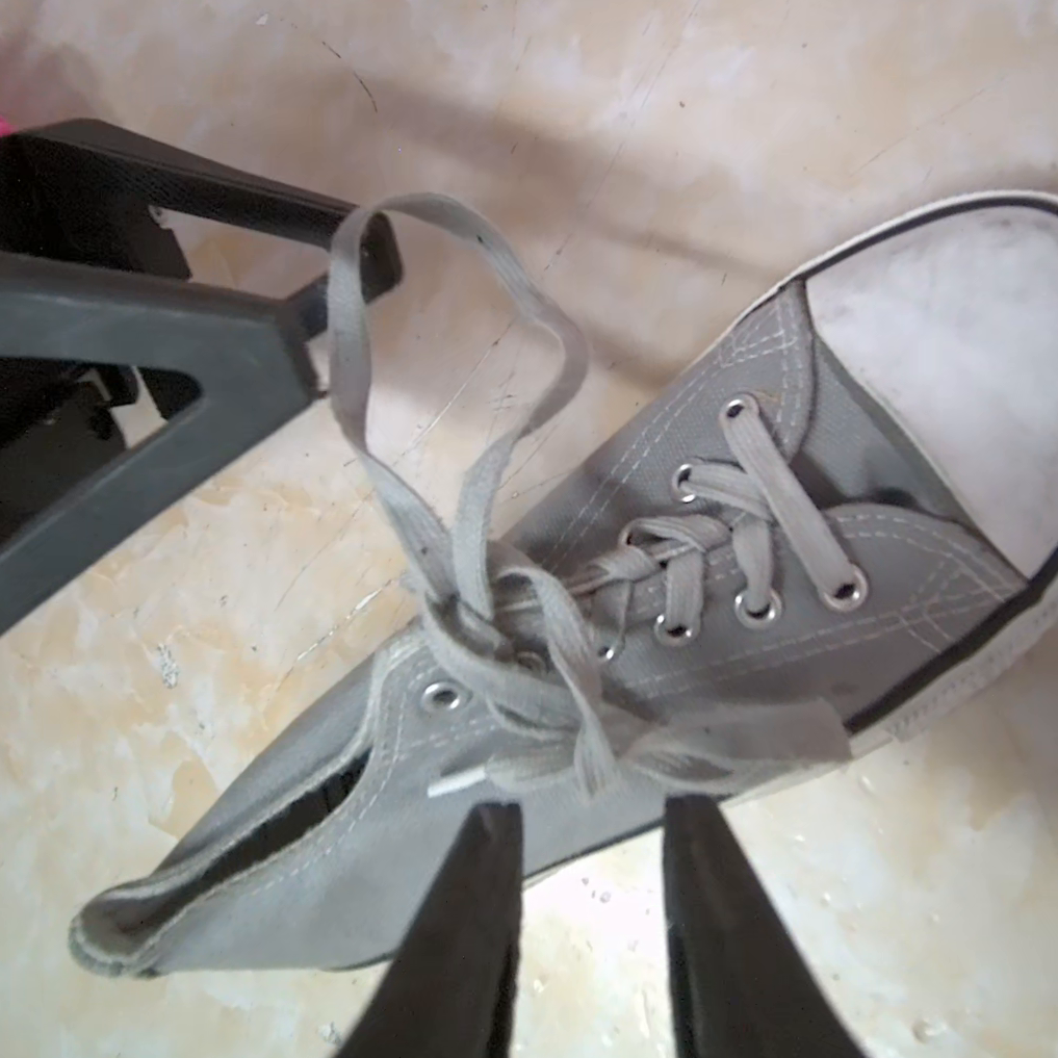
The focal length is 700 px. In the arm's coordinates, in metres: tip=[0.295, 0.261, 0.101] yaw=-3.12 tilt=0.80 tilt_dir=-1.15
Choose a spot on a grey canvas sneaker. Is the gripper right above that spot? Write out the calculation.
Grey canvas sneaker: at (843, 520)
Going straight down, the gripper lands at: (722, 764)
Offset right in the image: about 0.034 m
Offset up in the image: about 0.048 m
Image right, in the arm's axes = (cos(yaw), sin(yaw)) = (cos(-3.12), sin(-3.12)) = (-1.000, -0.022)
Image up, in the arm's axes = (-sin(yaw), cos(yaw)) = (0.022, -1.000)
Move = offset right * image right + offset up * image up = 0.034 * (-1.000, -0.022) + 0.048 * (0.022, -1.000) = (-0.033, -0.049) m
Target = tip + move = (0.295, 0.261) + (-0.033, -0.049) = (0.262, 0.212) m
Length of the move = sqrt((-0.033)^2 + (-0.049)^2) = 0.059 m
Lined up (within 0.02 m)? 0.059 >= 0.02, so no
